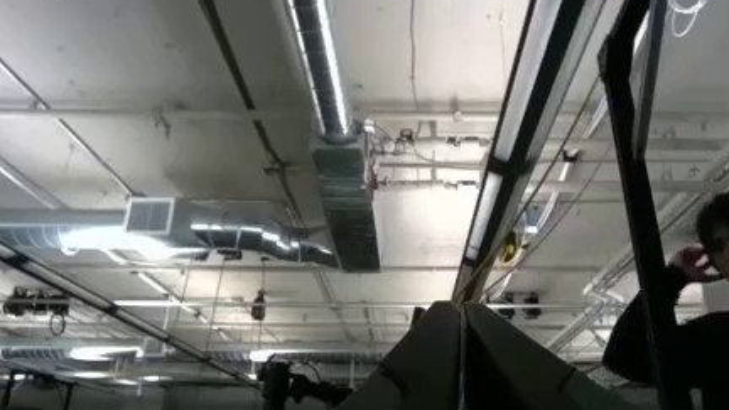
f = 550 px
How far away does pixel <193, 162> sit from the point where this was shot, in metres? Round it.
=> 3.12 m.
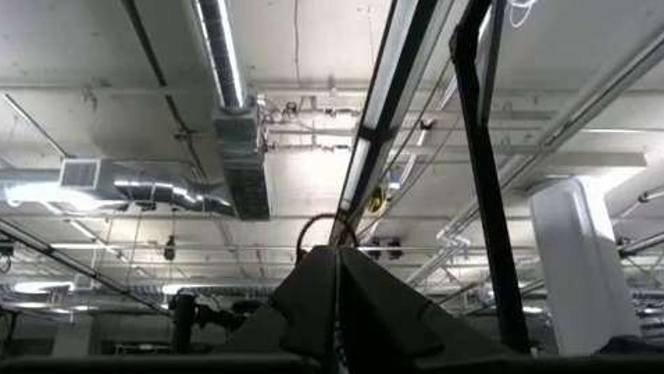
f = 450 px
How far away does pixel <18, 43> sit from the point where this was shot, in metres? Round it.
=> 2.19 m.
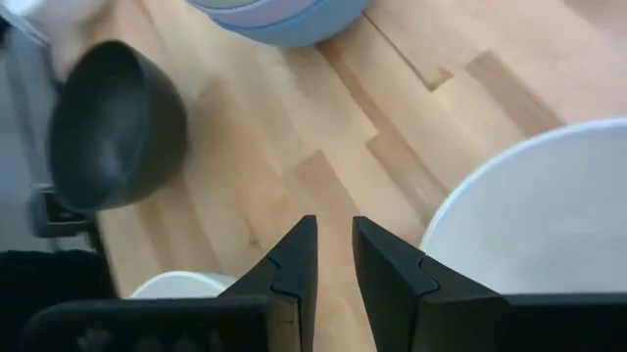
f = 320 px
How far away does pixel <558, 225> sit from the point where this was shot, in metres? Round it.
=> 0.16 m.
